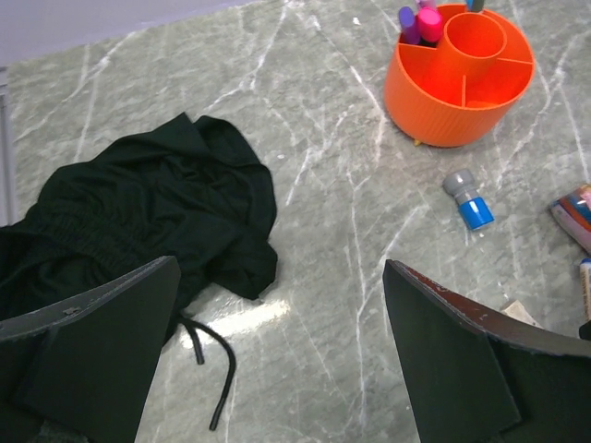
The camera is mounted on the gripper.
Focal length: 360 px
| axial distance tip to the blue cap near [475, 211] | 7.4in. |
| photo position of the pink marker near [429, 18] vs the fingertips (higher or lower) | Higher. |
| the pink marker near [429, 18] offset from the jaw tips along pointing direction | 12.5in. |
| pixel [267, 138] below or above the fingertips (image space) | Above. |
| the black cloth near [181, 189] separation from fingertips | 10.7in. |
